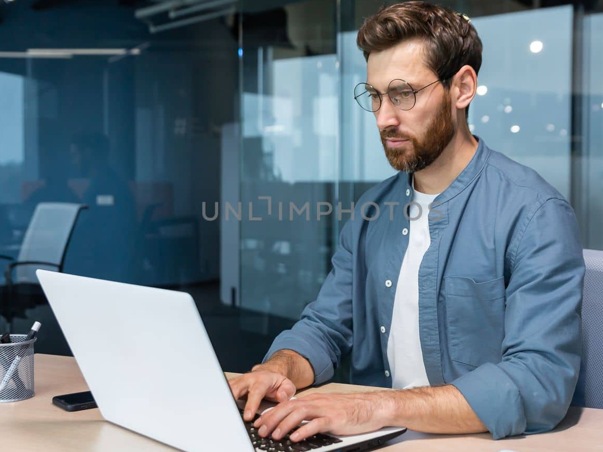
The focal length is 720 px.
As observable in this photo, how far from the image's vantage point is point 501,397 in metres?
1.19

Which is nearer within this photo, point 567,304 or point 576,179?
point 567,304

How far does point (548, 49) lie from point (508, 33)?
242 mm

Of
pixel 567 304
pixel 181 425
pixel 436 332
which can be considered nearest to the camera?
pixel 181 425

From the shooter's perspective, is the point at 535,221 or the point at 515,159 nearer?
the point at 535,221

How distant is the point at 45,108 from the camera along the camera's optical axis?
4104 mm

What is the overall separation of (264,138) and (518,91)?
1542 mm

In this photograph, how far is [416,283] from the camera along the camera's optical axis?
170cm

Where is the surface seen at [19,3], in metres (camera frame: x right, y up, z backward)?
(-1.57, 1.24, -4.00)

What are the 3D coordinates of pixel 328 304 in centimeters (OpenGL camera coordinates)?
(7, -20, -179)

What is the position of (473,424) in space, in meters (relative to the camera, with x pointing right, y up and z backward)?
(0.29, -0.33, -1.19)

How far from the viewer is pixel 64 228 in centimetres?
413

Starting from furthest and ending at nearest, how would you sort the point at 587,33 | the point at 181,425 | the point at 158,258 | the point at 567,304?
the point at 158,258 > the point at 587,33 > the point at 567,304 > the point at 181,425

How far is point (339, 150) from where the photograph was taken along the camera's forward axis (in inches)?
173

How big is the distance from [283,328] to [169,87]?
1.66 metres

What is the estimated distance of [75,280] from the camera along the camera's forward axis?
3.81 feet

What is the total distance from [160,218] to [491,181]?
3.11 metres

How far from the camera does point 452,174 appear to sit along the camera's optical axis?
1744 millimetres

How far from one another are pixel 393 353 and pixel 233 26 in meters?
3.17

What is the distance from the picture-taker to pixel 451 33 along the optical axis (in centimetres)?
164

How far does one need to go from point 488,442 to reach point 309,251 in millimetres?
3345

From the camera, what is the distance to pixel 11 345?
4.70 feet

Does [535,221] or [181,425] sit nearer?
[181,425]
